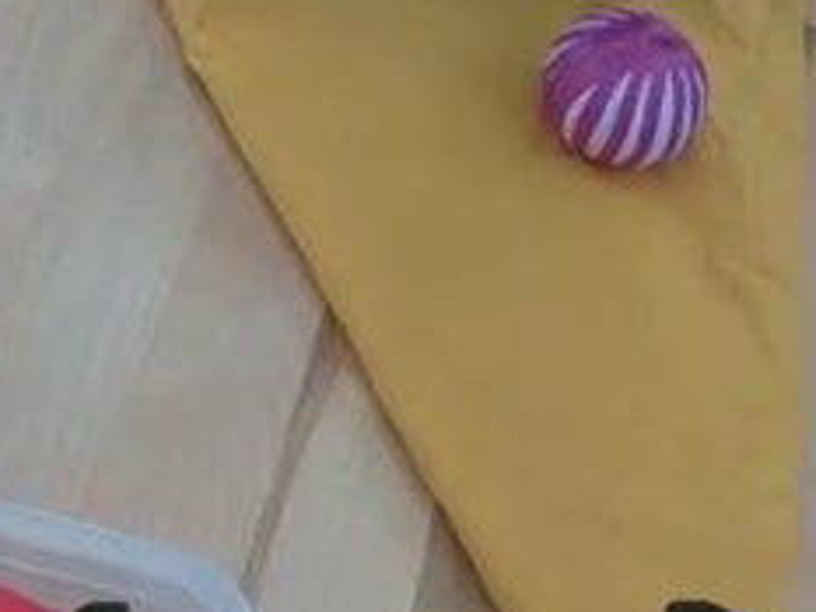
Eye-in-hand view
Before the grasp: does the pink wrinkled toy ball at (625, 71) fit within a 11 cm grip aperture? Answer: yes
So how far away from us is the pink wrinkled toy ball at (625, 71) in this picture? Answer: approx. 36.0 cm
